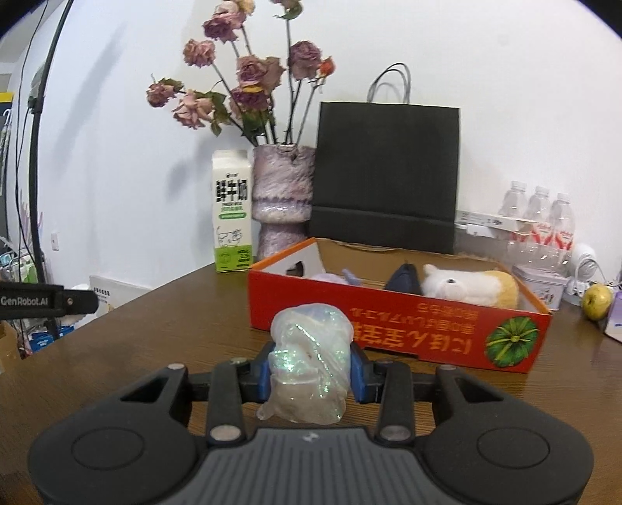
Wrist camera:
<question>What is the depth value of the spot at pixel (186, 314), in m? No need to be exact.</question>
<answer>about 0.36 m</answer>
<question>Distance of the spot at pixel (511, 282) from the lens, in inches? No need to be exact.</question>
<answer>about 10 in</answer>
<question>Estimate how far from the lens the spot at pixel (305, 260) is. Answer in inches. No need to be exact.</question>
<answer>about 18 in</answer>
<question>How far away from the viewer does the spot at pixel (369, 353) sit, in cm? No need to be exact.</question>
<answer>about 29 cm</answer>
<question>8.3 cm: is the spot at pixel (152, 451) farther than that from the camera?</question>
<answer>no</answer>
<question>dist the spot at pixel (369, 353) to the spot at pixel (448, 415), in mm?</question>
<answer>about 231 mm</answer>
